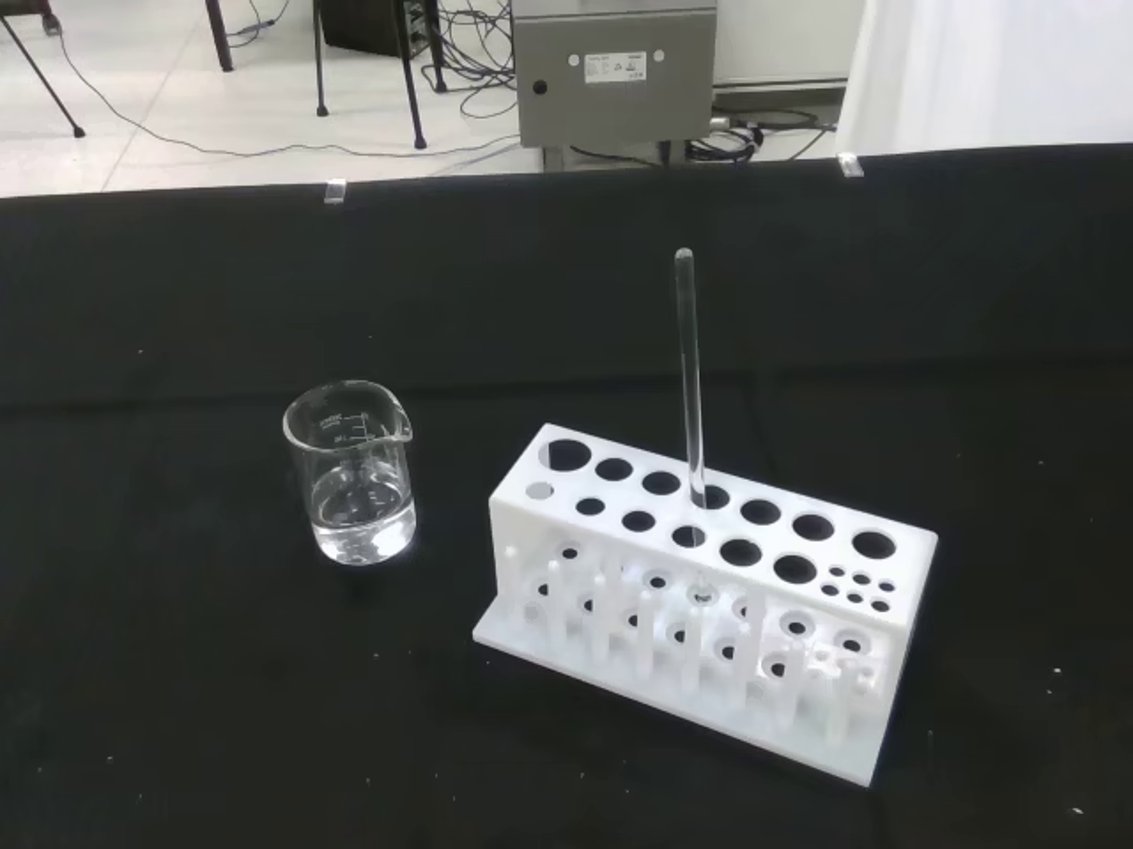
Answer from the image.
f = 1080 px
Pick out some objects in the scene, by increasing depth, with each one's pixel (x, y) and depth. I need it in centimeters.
glass stirring rod: [684, 262]; 47.8 cm
white test tube rack: [779, 621]; 54.6 cm
glass beaker: [347, 439]; 68.6 cm
gray metal box: [590, 71]; 240.7 cm

